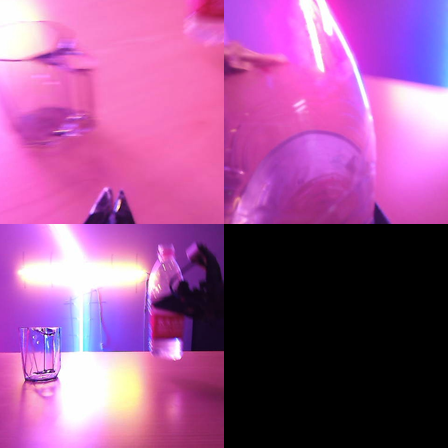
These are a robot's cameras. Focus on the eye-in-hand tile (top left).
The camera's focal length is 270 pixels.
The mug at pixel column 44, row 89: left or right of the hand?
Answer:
left
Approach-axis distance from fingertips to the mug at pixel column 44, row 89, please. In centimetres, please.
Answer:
about 13.5 cm
